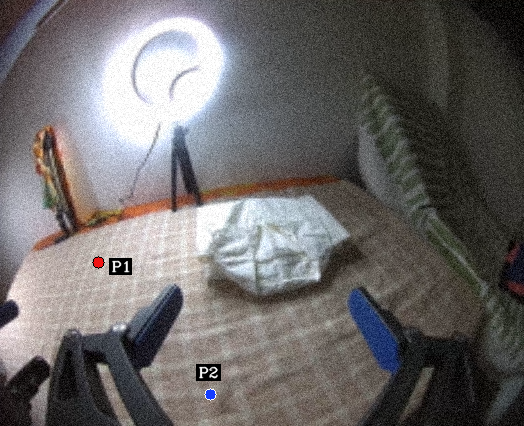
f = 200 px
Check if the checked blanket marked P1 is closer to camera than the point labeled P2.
No.
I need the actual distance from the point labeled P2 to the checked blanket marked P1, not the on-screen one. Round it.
Approximately 33 cm.
